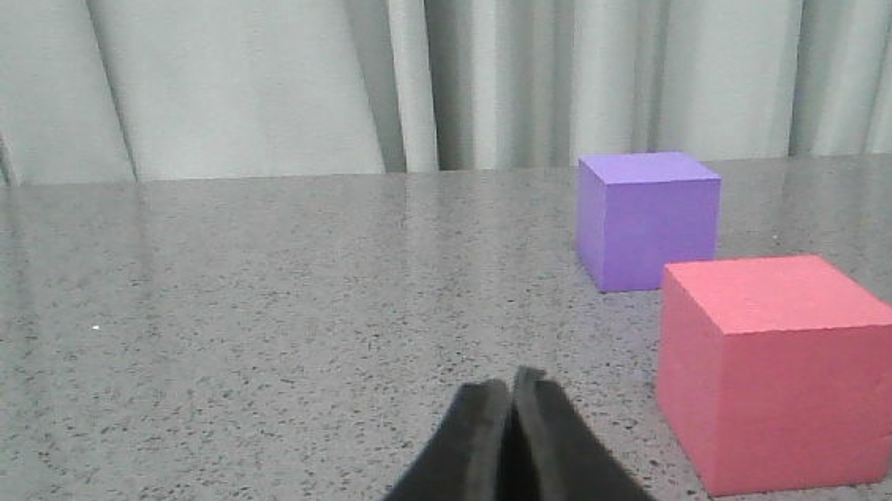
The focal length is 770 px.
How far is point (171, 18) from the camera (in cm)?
59.5
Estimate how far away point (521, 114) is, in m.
0.670
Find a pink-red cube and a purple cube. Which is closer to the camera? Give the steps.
Pink-red cube: pixel (782, 362), depth ≈ 23.7 cm
Purple cube: pixel (649, 207), depth ≈ 39.4 cm
Depths: 23.7 < 39.4
Answer: pink-red cube
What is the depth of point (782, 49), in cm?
65.1
